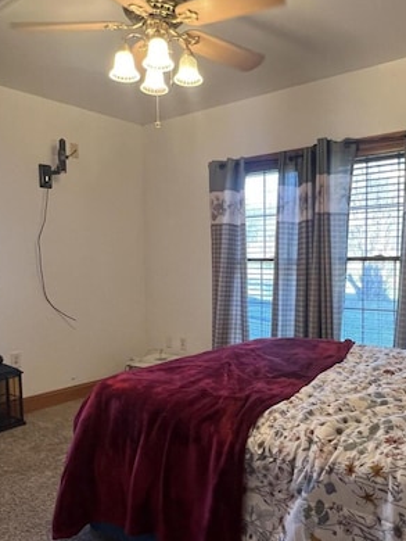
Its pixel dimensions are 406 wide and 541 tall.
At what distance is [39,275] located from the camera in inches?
159

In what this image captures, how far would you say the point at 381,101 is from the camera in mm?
3247

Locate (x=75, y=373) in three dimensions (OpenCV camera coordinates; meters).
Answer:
(-1.11, 0.93, 4.28)

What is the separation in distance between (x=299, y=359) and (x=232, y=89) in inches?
90.3

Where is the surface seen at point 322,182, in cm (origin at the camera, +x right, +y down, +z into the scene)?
(87, -62, 342)

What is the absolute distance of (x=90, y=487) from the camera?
2.01 metres

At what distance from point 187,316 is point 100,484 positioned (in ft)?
8.40

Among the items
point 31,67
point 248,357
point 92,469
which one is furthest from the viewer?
point 31,67

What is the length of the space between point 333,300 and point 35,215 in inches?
96.5

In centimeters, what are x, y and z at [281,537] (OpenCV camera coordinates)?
(25, 84, 145)

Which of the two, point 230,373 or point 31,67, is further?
point 31,67

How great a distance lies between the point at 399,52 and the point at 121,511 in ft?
10.1

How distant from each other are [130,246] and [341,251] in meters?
2.15

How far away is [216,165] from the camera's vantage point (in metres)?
4.04

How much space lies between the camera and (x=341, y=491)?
4.39 feet

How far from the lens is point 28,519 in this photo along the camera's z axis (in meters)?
2.34

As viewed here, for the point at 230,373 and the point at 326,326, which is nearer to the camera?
the point at 230,373

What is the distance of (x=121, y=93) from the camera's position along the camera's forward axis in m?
3.89

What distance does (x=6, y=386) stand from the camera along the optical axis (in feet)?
11.9

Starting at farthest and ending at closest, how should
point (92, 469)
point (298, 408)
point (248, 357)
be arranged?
1. point (248, 357)
2. point (92, 469)
3. point (298, 408)

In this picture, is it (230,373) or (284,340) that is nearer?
(230,373)

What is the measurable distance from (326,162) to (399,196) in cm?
56

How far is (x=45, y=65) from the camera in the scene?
3335 millimetres
